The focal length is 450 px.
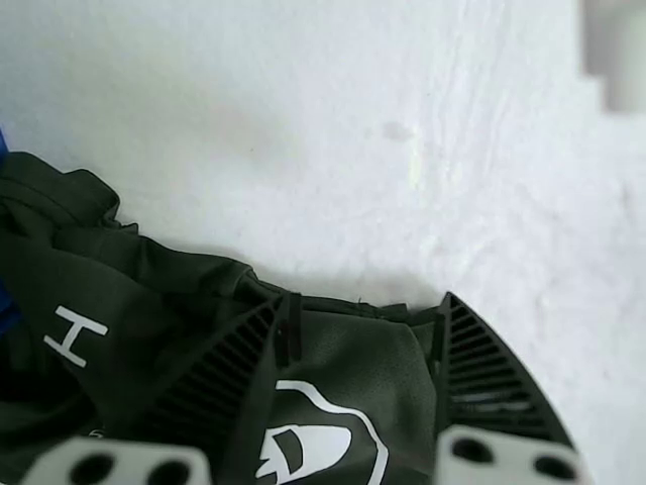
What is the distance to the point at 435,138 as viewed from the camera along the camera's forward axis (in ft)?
0.612

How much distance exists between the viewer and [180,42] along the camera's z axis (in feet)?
0.610

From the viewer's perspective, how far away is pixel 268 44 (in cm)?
18.3

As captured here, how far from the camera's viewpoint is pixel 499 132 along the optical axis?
0.603 ft

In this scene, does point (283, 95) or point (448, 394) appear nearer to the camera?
point (448, 394)

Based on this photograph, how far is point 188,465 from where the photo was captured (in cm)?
7.2

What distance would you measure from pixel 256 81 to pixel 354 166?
0.053 metres

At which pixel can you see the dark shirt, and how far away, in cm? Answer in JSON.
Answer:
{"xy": [121, 293], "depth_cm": 18.2}

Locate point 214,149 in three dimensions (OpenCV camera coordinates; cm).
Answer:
(-4.6, -4.0, 19.5)

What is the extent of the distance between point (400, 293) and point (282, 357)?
95 millimetres

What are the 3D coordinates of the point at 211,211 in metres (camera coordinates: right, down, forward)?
(-0.049, -0.014, 0.202)

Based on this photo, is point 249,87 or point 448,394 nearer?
point 448,394

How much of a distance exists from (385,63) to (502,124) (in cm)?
5.3

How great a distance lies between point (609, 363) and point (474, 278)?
0.238ft

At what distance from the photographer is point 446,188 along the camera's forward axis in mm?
191

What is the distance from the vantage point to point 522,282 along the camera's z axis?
199 mm

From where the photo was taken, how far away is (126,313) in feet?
0.599
